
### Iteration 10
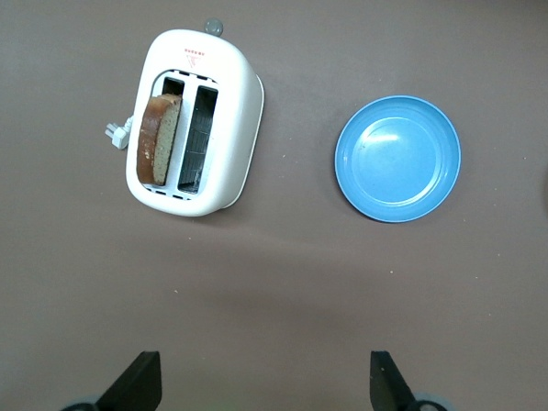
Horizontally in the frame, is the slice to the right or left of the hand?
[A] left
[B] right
A
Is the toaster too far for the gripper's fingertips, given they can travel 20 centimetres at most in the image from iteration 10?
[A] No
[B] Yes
B

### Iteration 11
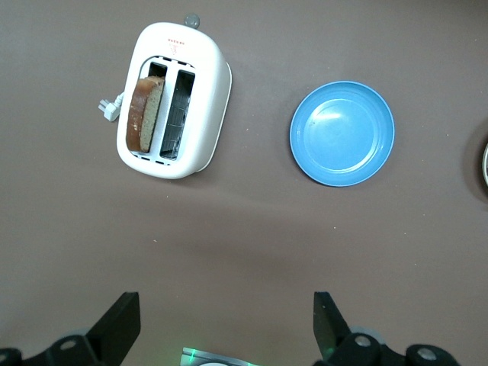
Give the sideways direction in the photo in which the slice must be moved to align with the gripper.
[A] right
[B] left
A
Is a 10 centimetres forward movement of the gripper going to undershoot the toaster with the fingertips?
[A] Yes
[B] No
A
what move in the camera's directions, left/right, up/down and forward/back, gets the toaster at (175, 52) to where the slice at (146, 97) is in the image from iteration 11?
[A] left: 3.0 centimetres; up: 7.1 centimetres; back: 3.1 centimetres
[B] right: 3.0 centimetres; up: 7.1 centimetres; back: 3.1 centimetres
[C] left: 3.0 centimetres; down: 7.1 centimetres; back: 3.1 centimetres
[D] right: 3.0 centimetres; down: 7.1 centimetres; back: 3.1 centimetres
C
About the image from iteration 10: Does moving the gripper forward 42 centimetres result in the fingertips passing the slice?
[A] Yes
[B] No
A
